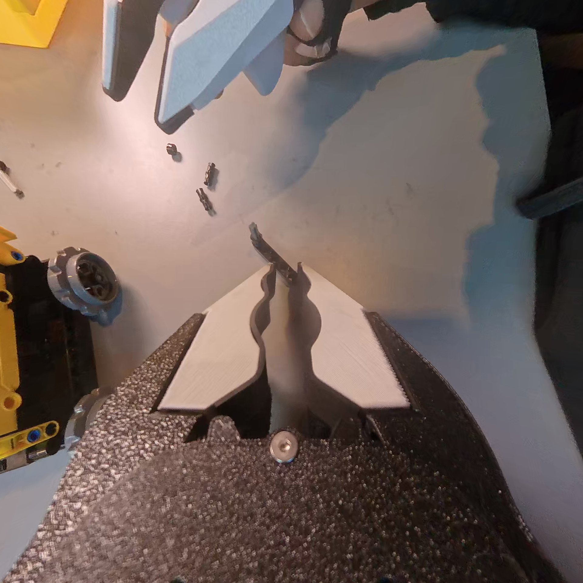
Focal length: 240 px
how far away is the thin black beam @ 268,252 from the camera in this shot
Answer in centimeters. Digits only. 16.1
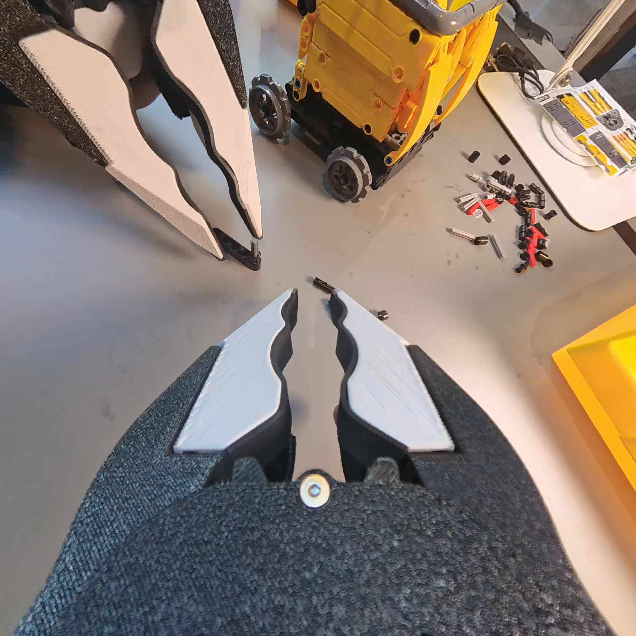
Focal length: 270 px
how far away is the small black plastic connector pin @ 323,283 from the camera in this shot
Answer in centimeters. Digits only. 18.7
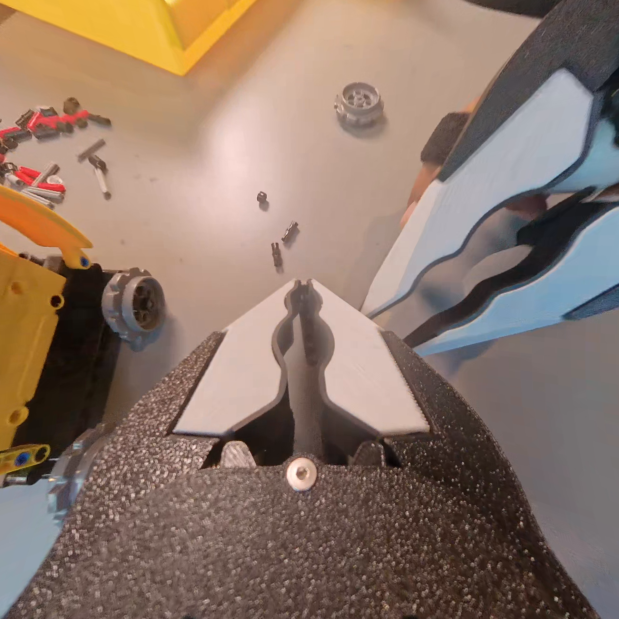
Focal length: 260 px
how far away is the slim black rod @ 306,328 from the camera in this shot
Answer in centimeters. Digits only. 16.2
